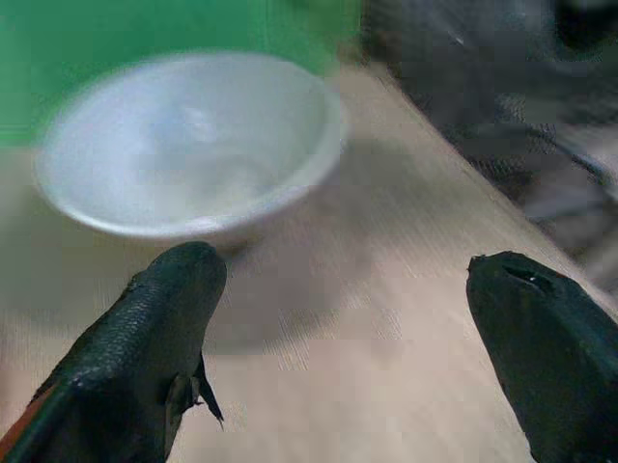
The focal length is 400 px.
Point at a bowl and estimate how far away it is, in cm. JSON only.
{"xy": [196, 145], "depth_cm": 27.2}
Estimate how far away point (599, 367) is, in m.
0.059
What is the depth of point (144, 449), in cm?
6.3
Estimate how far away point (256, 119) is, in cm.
26.7
